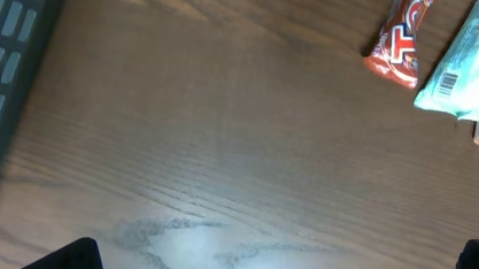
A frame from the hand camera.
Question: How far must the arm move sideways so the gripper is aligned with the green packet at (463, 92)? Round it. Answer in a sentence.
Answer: The TCP must translate sideways to align with the green packet at (463, 92), by 17 cm right.

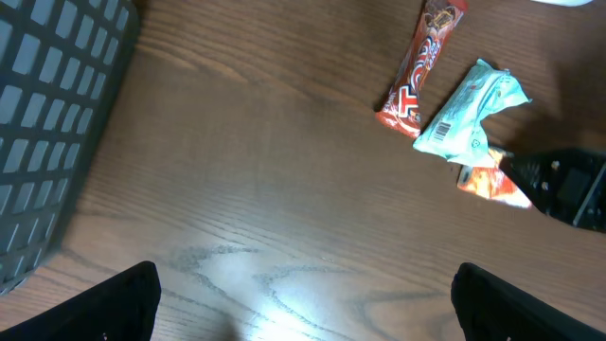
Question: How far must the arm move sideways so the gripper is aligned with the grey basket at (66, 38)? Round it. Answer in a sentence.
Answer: The TCP must translate sideways to align with the grey basket at (66, 38), by 18 cm left.

